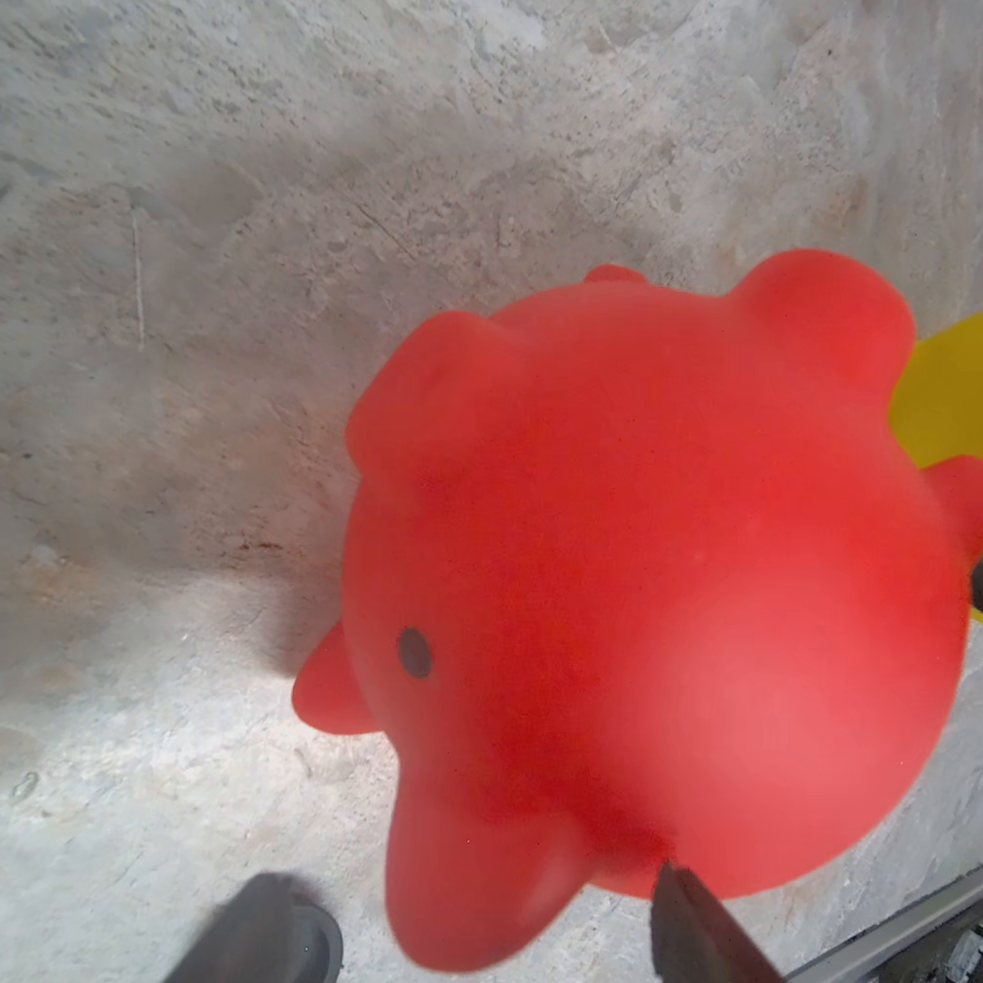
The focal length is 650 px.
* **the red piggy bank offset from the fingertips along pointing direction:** 0.7 centimeters.
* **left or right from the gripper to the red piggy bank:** Right.
